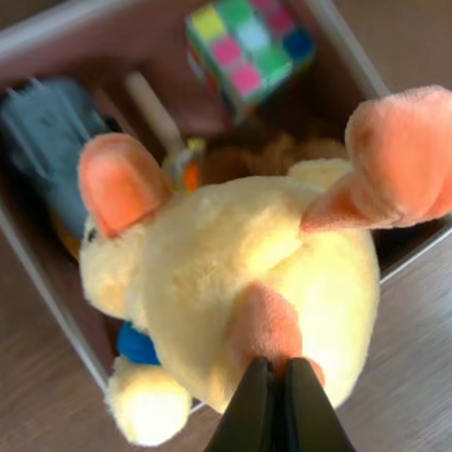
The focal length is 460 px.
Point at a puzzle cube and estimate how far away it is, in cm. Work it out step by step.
Position in the image: (249, 41)
Opposite edges: (212, 2), (278, 87)
Apparent size = √((278 − 212)² + (87 − 2)²) = 108 px
Real size ≈ 6.2 cm
Distance from the camera = focal length × real size ÷ apparent size = 460 × 6.2 ÷ 108 = 26.4 cm
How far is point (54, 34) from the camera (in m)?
0.225
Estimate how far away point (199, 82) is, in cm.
31.8
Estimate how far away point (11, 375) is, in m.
0.282
